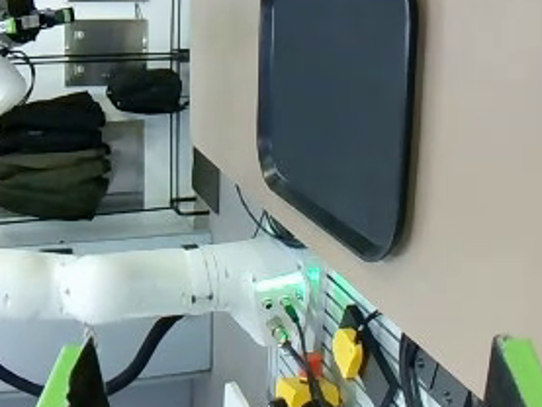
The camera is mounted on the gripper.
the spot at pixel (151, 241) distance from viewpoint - 442.3 centimeters.
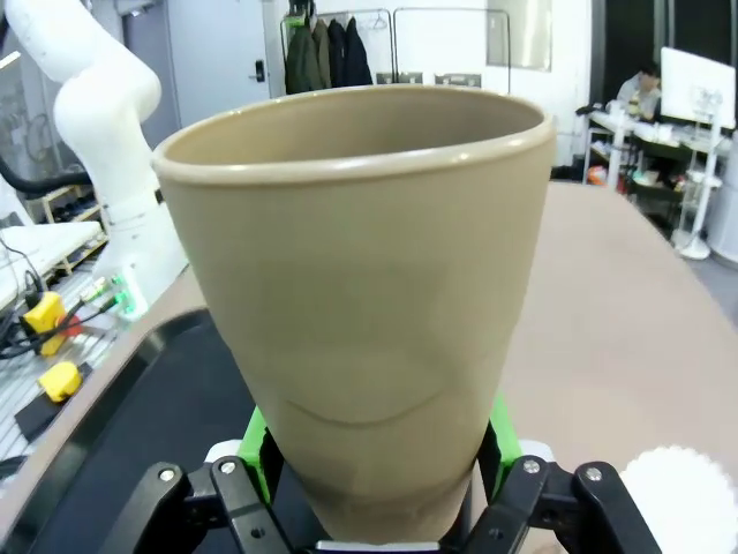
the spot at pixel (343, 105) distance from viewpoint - 11.3 centimeters.
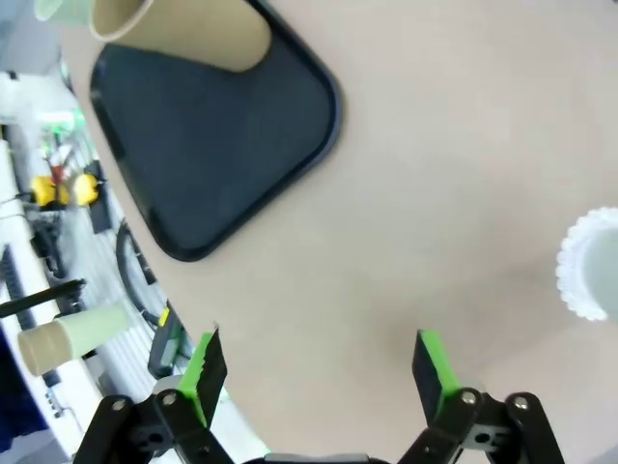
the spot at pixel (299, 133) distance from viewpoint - 30.4 centimeters.
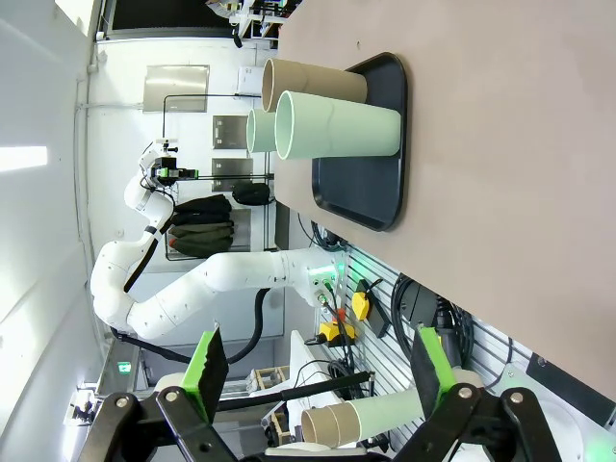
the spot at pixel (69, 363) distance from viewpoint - 288.3 centimeters.
